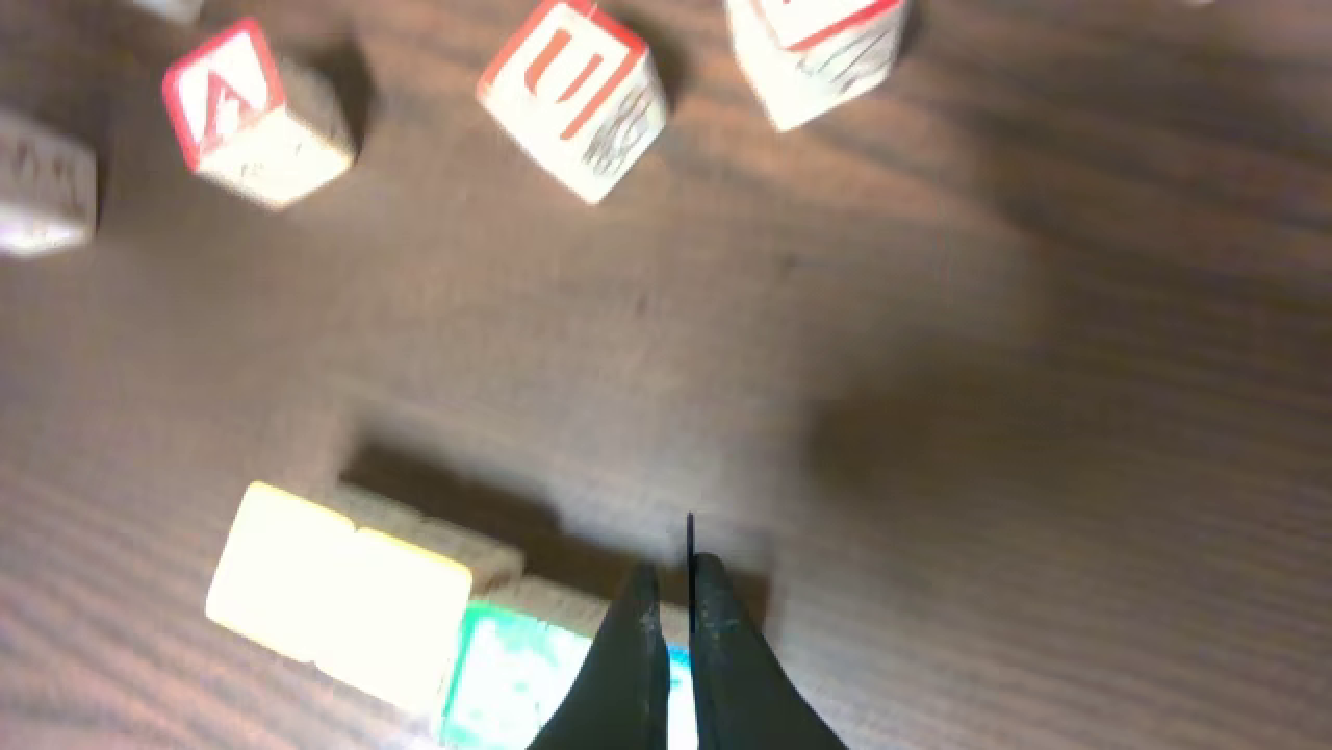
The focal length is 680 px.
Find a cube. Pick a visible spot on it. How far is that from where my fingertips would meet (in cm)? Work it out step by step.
Where the fingertips would meet: pixel (658, 620), depth ≈ 9.5 cm
Cube: pixel (252, 105), depth ≈ 16.1 cm
Ahead = object depth − fingertip depth = 16.1 − 9.5 = 6.6 cm
Right of the fingertips ≈ -9.8 cm
Down from the fingertips ≈ -9.9 cm
Total distance = √(ahead² + right² + down²) = √(6.6² + (-9.8)² + (-9.9)²) = 15.4 cm
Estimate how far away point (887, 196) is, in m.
0.162
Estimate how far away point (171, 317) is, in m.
0.196
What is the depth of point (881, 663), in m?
0.148
